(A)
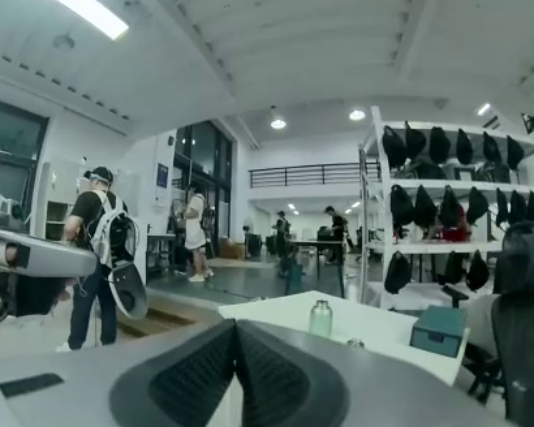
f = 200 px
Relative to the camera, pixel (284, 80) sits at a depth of 2.08 meters.
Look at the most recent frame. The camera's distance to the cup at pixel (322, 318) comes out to 0.56 meters.
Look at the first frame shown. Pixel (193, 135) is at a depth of 4.60 meters.
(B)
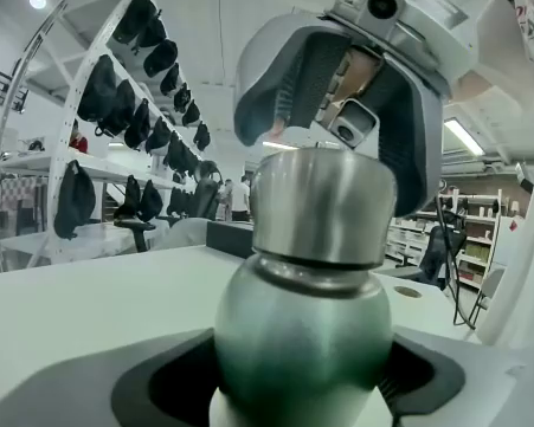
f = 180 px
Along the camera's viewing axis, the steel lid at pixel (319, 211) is 0.06 meters out.
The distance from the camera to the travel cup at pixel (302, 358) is 0.05 meters.
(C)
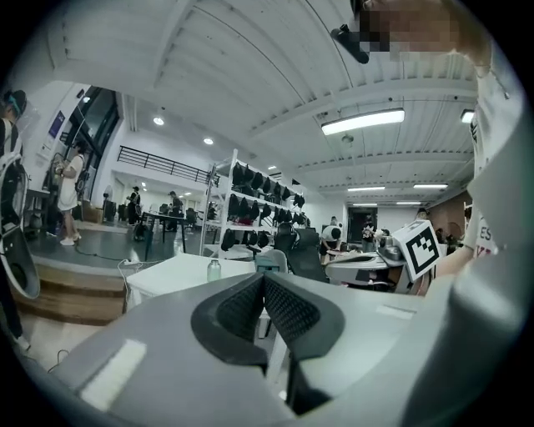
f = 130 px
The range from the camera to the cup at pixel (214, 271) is 0.59 meters.
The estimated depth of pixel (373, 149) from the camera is 2.17 meters.
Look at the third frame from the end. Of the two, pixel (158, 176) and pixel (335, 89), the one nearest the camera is pixel (335, 89).
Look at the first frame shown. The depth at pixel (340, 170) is 5.74 meters.
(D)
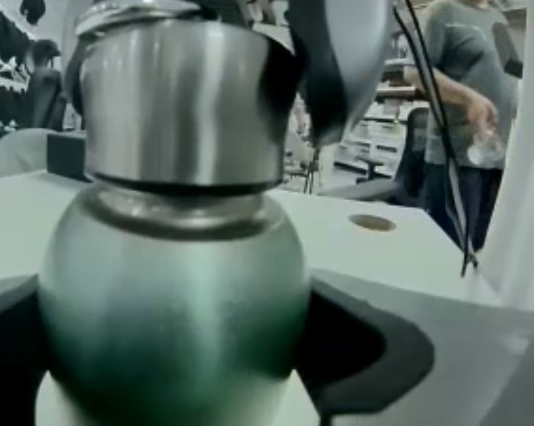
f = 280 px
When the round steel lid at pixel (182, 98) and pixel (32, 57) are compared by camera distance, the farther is pixel (32, 57).
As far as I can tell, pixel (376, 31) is 0.05 meters from the camera.
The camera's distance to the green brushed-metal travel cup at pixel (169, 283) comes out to 0.06 meters.
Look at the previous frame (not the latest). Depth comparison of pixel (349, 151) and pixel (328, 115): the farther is pixel (349, 151).
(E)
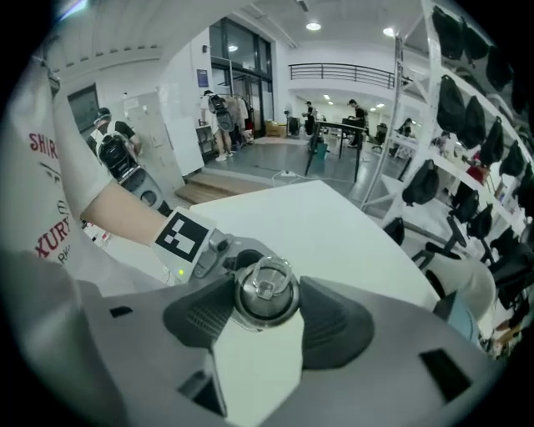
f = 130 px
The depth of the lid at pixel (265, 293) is 0.10 meters.
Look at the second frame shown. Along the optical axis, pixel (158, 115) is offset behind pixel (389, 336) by 1.00 meters.
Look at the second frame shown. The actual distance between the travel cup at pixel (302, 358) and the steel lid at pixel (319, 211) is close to 0.05 meters.
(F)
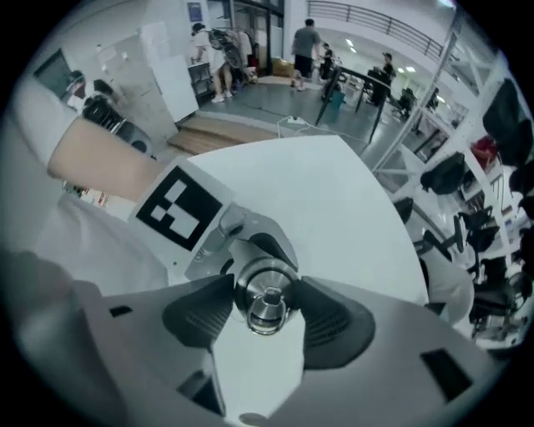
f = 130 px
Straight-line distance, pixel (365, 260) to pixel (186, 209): 0.32 meters.
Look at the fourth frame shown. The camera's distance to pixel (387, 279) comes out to 0.26 meters.
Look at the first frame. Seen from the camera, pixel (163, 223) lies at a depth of 3.44 meters.
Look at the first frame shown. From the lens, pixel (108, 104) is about 2.06 meters away.
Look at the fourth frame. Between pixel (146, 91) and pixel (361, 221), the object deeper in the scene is pixel (361, 221).
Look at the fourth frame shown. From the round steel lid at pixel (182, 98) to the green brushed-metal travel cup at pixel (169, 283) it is 0.04 meters.
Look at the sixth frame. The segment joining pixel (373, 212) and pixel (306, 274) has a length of 0.24 meters.
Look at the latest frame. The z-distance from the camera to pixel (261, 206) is 0.28 meters.
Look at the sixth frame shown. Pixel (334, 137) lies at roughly 0.41 meters from the camera.
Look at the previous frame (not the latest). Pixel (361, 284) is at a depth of 0.22 meters.
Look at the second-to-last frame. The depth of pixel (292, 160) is 2.18 meters.
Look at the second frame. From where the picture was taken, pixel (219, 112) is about 3.67 meters away.
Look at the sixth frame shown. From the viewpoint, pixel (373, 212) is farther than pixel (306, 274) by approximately 0.06 meters.
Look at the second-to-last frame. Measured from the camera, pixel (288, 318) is 0.09 meters away.
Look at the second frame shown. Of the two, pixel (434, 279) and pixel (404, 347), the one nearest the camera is pixel (404, 347).
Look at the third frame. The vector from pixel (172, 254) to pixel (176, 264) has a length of 1.83 meters.
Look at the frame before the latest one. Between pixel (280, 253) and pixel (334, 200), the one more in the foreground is pixel (280, 253).
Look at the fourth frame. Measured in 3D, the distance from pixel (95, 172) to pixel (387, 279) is 0.26 meters.
